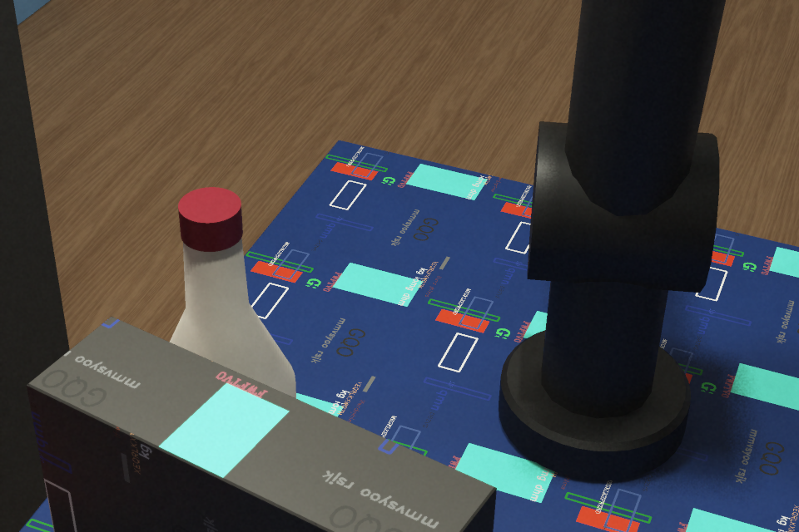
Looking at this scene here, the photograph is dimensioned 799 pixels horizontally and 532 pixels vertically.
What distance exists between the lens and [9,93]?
1.39m

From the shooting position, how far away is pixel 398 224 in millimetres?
1190

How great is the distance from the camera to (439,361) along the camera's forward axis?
1054mm

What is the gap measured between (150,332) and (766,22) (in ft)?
4.74

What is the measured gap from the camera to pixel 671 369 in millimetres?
998

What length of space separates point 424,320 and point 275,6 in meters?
1.85

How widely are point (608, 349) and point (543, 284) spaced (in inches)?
8.37

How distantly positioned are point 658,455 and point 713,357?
0.14 metres

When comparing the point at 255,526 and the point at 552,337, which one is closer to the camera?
the point at 255,526

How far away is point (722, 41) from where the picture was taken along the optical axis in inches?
108.30

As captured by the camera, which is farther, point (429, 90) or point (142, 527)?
point (429, 90)

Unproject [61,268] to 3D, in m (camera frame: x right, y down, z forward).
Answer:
(-0.507, 0.003, 2.150)

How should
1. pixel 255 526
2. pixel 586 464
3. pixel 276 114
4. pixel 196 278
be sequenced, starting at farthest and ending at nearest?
pixel 276 114
pixel 586 464
pixel 196 278
pixel 255 526

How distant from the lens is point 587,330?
0.92 metres

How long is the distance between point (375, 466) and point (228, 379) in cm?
8.1

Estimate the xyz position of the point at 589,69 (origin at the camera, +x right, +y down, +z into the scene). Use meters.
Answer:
(0.105, -0.108, 0.788)

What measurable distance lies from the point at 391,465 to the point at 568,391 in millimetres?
398

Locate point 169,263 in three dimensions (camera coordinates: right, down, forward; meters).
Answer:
(-0.347, -0.003, 2.163)

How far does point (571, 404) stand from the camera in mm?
958

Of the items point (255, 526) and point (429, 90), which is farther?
point (429, 90)

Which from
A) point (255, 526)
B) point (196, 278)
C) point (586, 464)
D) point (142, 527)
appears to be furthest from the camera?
point (586, 464)

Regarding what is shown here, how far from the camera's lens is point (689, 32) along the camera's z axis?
748mm

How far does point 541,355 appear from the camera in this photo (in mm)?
1008
